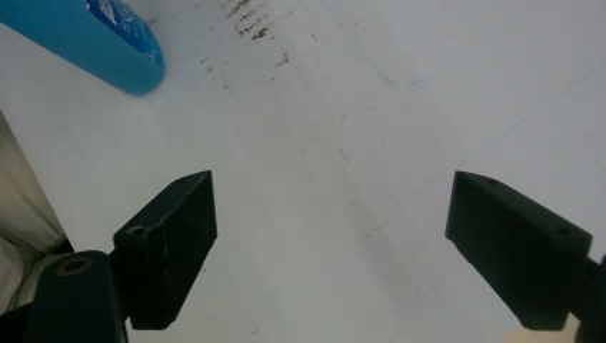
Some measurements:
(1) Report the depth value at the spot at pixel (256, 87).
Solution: Roughly 26.8 centimetres
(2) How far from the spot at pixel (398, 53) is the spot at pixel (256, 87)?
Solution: Roughly 12.4 centimetres
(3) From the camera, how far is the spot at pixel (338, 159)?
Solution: Roughly 25.6 centimetres
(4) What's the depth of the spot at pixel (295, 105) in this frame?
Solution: Roughly 26.4 centimetres
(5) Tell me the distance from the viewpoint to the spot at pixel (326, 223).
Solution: Roughly 25.1 centimetres
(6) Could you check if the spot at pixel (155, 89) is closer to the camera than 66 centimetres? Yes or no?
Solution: Yes
